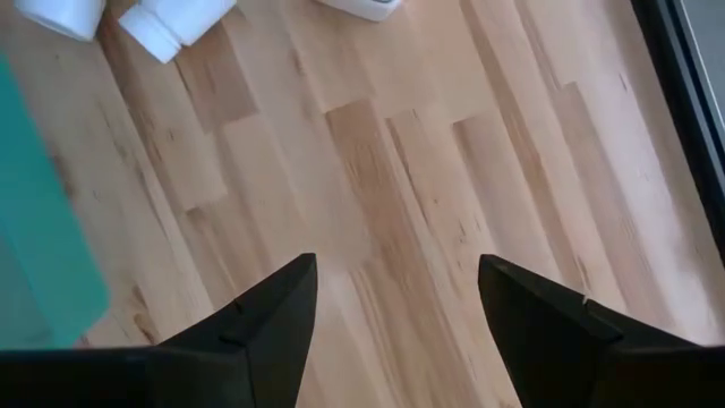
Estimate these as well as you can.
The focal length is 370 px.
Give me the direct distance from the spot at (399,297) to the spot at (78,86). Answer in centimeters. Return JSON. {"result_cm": 28.8}
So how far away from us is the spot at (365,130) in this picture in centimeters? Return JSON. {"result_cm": 28.7}
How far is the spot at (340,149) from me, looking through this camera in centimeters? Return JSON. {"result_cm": 28.5}
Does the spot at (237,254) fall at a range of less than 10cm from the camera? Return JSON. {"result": false}
